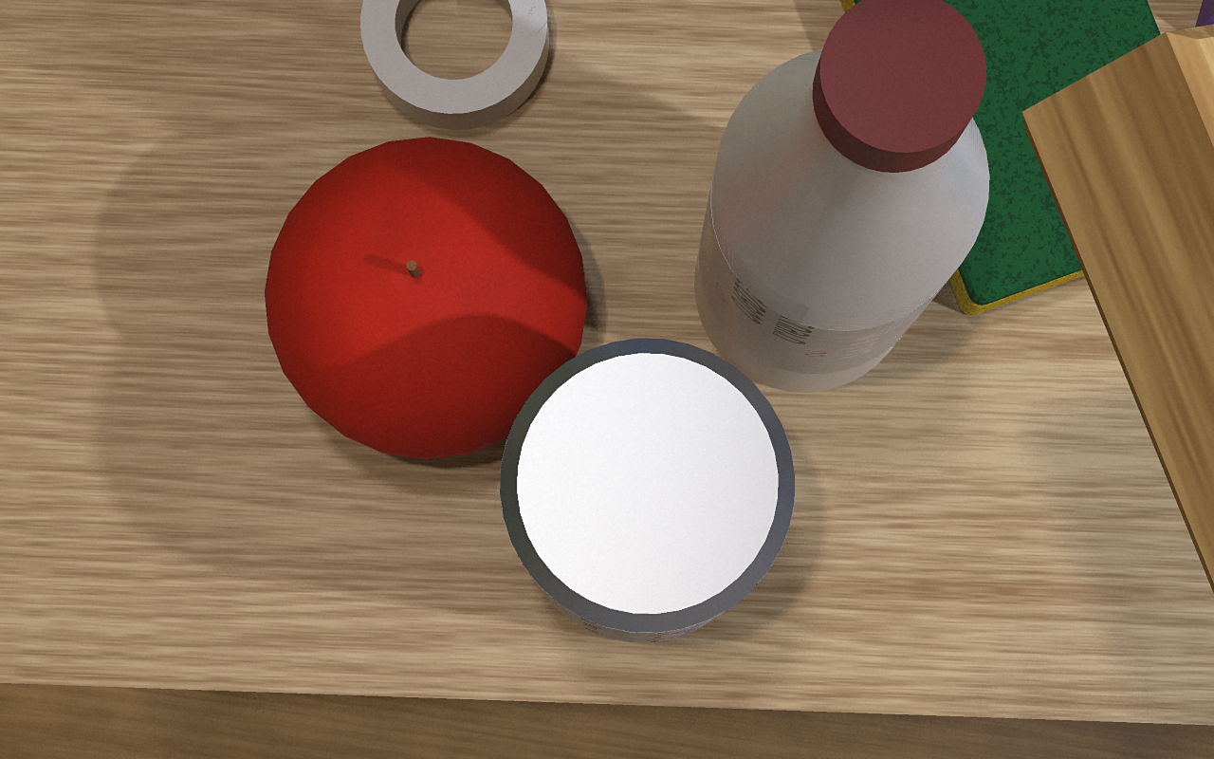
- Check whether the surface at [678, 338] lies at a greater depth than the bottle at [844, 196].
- Yep
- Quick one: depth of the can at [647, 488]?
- Approx. 21.1 inches
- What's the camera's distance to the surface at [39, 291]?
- Approx. 26.2 inches
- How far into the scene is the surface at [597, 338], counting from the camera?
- Approx. 26.1 inches
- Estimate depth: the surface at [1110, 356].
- Approx. 26.0 inches
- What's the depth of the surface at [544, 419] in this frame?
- Approx. 21.1 inches
